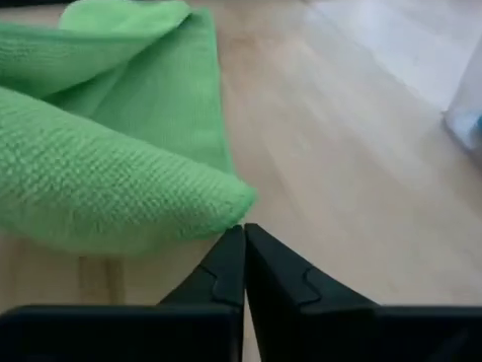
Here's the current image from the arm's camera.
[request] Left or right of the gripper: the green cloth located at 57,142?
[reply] left
